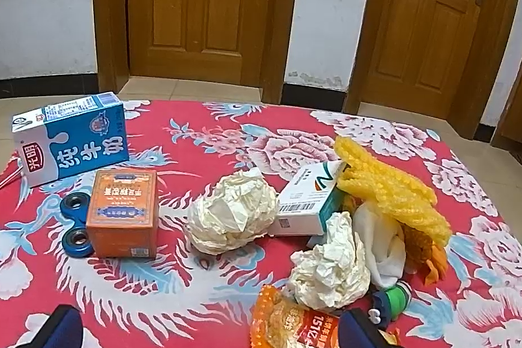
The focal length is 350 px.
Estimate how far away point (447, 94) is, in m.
1.783
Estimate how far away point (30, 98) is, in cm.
176.8
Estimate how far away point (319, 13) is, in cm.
140.8
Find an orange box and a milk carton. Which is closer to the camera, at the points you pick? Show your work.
Orange box: at (121, 224), depth: about 21.6 cm
Milk carton: at (71, 137), depth: about 29.7 cm
Compare the depths: 21.6 < 29.7
Answer: orange box
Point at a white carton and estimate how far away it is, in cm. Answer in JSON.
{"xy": [308, 200], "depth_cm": 25.5}
